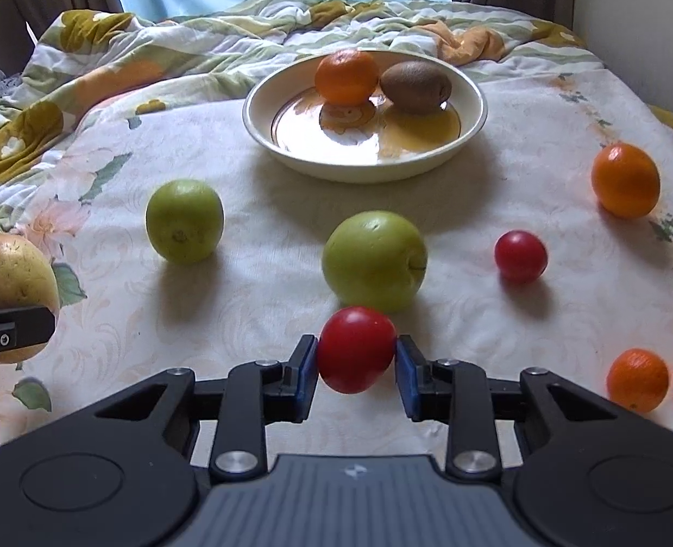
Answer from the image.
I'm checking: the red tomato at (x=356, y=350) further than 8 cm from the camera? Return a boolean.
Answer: true
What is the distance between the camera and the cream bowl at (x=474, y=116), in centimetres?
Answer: 28.1 cm
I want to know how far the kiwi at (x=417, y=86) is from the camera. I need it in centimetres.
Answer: 29.4 cm
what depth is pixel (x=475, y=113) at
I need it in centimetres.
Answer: 28.3 cm
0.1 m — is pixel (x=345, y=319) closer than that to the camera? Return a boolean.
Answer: false
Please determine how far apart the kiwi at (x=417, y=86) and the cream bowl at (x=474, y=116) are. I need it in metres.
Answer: 0.052 m
